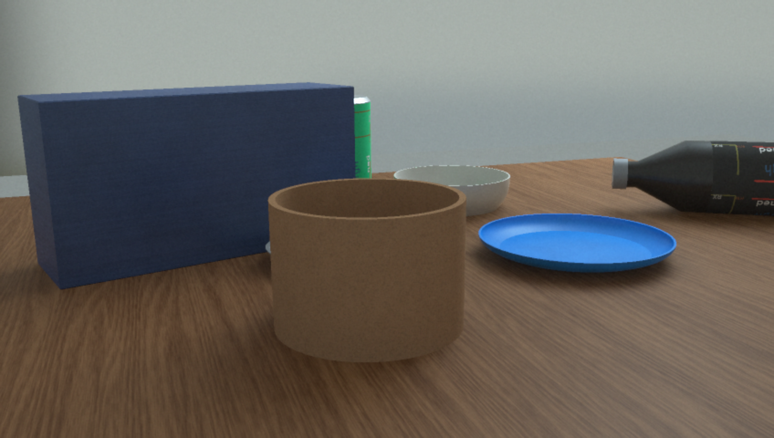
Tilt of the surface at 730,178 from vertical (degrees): 9
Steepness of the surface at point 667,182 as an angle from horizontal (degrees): 85
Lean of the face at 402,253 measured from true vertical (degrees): 0
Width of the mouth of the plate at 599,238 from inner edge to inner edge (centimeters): 14.6
